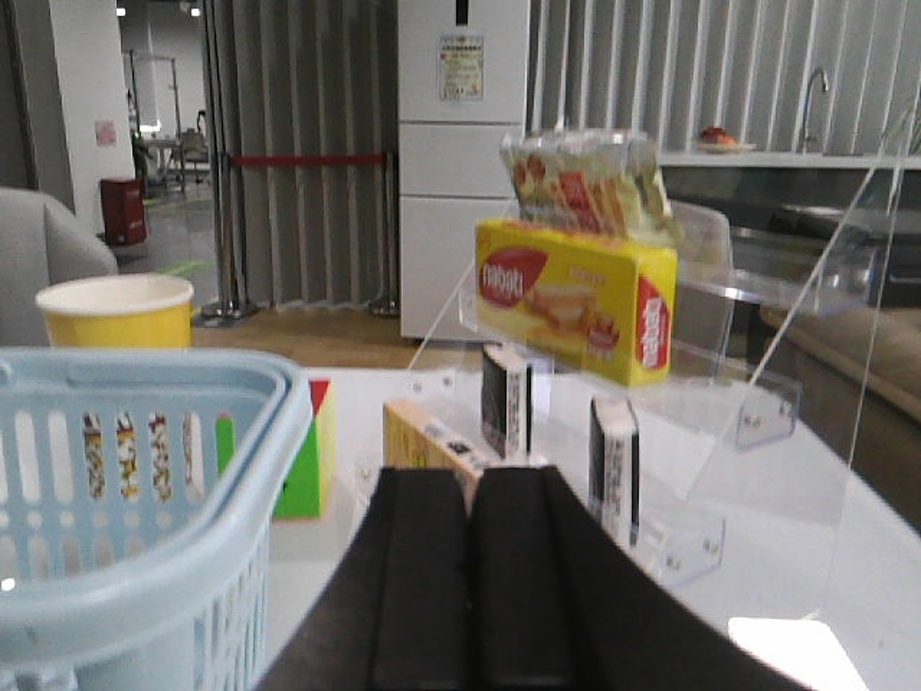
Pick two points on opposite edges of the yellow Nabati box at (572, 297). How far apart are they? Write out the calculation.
Actual size ≈ 9.5 cm
Opposite edges: (562, 359), (584, 235)
Apparent size = √((584 − 562)² + (359 − 235)²) = 126 px
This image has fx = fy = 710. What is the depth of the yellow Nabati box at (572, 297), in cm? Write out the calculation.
Distance = focal length × actual size / apparent size = 710 × 9.5 / 126 = 53.5 cm
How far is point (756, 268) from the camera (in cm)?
45.9
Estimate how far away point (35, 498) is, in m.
0.422
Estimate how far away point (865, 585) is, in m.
0.519
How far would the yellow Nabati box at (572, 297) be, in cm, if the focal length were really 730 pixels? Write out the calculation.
Distance = focal length × actual size / apparent size = 730 × 9.5 / 126 = 55.0 cm
